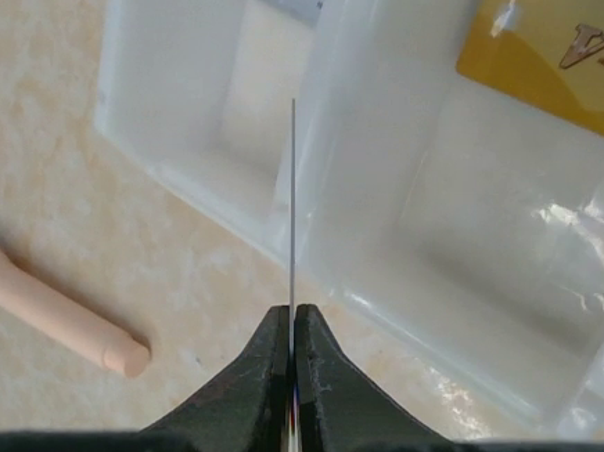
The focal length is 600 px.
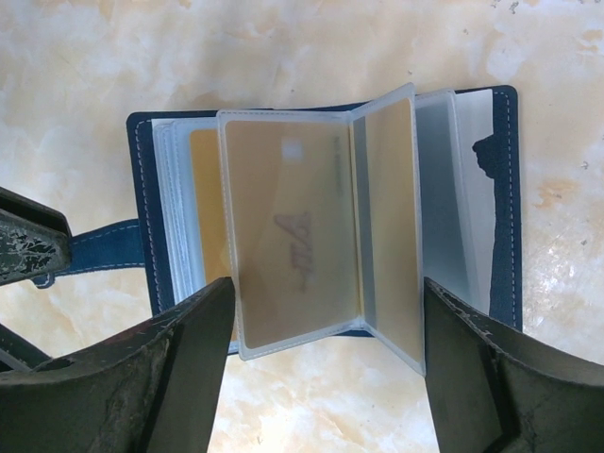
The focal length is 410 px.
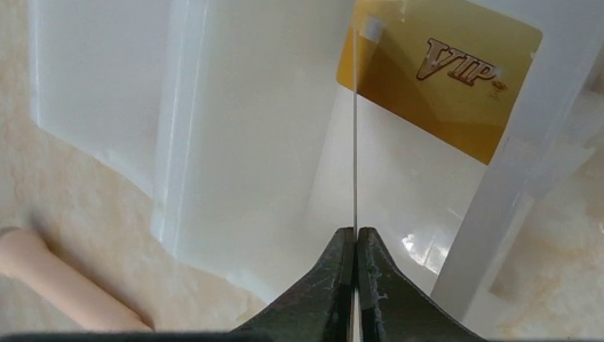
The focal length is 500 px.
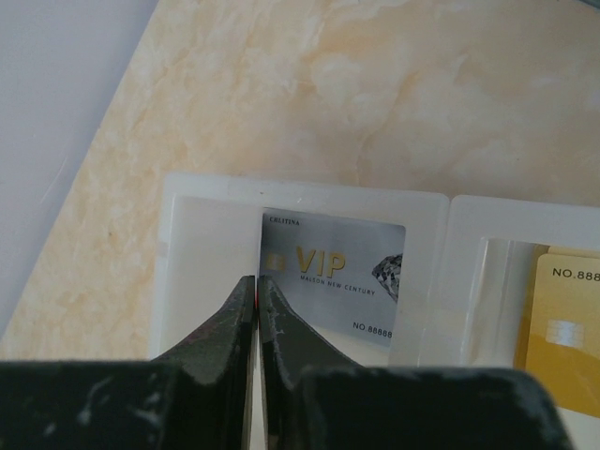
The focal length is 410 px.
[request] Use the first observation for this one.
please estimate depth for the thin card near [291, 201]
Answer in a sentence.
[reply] It's 223 mm away.
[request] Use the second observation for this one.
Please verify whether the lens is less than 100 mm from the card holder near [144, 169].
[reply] no
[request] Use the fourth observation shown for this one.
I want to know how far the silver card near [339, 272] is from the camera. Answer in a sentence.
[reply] I'd estimate 187 mm.
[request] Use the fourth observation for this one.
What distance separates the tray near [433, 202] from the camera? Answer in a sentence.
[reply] That's 118 mm.
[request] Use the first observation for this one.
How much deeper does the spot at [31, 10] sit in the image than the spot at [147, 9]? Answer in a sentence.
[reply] It's 168 mm farther away.
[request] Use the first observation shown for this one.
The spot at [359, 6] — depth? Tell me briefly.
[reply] About 186 mm.
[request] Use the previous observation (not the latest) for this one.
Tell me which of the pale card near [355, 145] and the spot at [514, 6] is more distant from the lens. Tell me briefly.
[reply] the pale card near [355, 145]
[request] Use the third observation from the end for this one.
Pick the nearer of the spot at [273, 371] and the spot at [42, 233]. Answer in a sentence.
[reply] That's the spot at [42, 233].
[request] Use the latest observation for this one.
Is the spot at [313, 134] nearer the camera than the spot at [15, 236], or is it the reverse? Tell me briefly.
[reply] Going with the spot at [313, 134].
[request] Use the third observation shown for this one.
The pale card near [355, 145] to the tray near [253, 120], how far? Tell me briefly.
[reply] 54 mm
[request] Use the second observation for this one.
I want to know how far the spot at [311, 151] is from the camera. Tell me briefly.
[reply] Around 155 mm.
